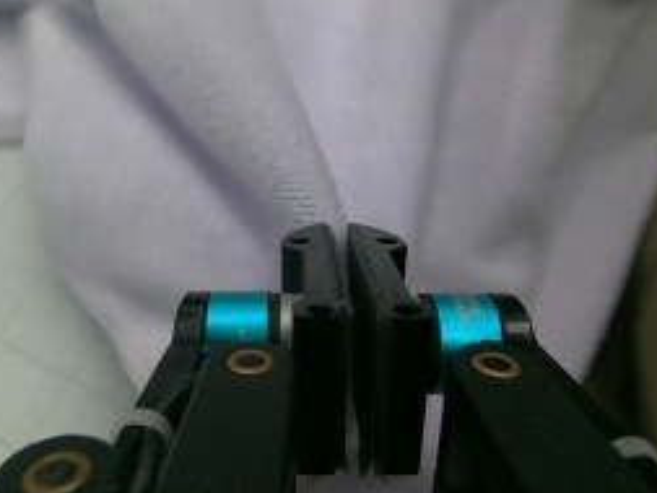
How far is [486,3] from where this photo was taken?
0.17 m

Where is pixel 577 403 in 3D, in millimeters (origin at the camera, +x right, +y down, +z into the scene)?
(30, 19, 70)

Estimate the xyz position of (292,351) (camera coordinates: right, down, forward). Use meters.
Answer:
(-0.005, 0.015, 0.082)

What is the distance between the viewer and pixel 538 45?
0.527 ft

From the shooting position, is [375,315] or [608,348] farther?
[608,348]

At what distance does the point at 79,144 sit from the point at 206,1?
0.159 ft

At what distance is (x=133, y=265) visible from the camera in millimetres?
119

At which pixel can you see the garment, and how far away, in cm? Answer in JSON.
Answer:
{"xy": [253, 92], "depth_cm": 13.0}

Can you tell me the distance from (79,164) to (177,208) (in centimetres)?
2.8

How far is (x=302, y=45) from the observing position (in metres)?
0.16

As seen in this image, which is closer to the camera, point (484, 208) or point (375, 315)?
point (375, 315)

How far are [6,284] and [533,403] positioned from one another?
0.14 m

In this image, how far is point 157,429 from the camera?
0.213 feet

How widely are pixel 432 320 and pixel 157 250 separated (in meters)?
0.07

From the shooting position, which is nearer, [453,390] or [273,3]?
[453,390]

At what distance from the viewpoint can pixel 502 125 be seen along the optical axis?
6.10 inches

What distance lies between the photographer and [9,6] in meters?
0.16

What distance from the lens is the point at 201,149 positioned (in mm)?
132
